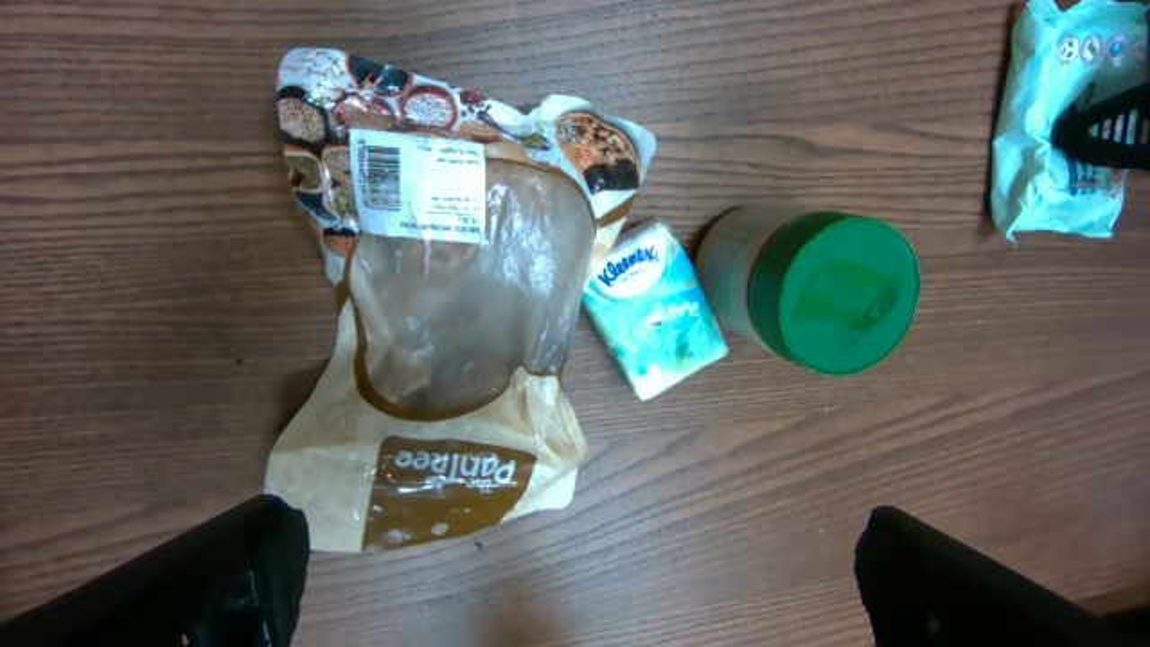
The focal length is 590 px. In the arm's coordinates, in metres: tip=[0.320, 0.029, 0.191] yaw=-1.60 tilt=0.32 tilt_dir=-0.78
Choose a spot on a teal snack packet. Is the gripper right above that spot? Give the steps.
Teal snack packet: pixel (1075, 45)
Spot straight below the gripper: (492, 321)
Gap right in the image ≈ 0.310 m
Gap up in the image ≈ 0.134 m
Image right, in the arm's axes = (cos(yaw), sin(yaw)) = (cos(-1.60), sin(-1.60)) = (-0.029, -1.000)
Image up, in the arm's axes = (-sin(yaw), cos(yaw)) = (1.000, -0.029)
Move = gap right · image right + gap up · image up = 0.310 · (-0.029, -1.000) + 0.134 · (1.000, -0.029) = (0.125, -0.314) m
Goal = tip + move = (0.320, 0.029) + (0.125, -0.314) = (0.445, -0.285) m
Length of the move = √(0.125² + (-0.314)²) = 0.338 m
Lined up (within 0.02 m)? 0.338 ≥ 0.02, so no
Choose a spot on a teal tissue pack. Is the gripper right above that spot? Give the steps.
Teal tissue pack: pixel (644, 302)
Spot straight below the gripper: (492, 321)
Gap right in the image ≈ 0.072 m
Gap up in the image ≈ 0.004 m
Image right, in the arm's axes = (cos(yaw), sin(yaw)) = (cos(-1.60), sin(-1.60)) = (-0.029, -1.000)
Image up, in the arm's axes = (-sin(yaw), cos(yaw)) = (1.000, -0.029)
Move = gap right · image right + gap up · image up = 0.072 · (-0.029, -1.000) + 0.004 · (1.000, -0.029) = (0.002, -0.072) m
Goal = tip + move = (0.320, 0.029) + (0.002, -0.072) = (0.322, -0.043) m
Length of the move = √(0.002² + (-0.072)²) = 0.072 m
Lined up (within 0.02 m)? 0.072 ≥ 0.02, so no
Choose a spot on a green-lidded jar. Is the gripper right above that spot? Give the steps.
Green-lidded jar: pixel (809, 277)
Spot straight below the gripper: (492, 321)
Gap right in the image ≈ 0.121 m
Gap up in the image ≈ 0.023 m
Image right, in the arm's axes = (cos(yaw), sin(yaw)) = (cos(-1.60), sin(-1.60)) = (-0.029, -1.000)
Image up, in the arm's axes = (-sin(yaw), cos(yaw)) = (1.000, -0.029)
Move = gap right · image right + gap up · image up = 0.121 · (-0.029, -1.000) + 0.023 · (1.000, -0.029) = (0.019, -0.122) m
Goal = tip + move = (0.320, 0.029) + (0.019, -0.122) = (0.339, -0.093) m
Length of the move = √(0.019² + (-0.122)²) = 0.123 m
Lined up (within 0.02 m)? 0.123 ≥ 0.02, so no
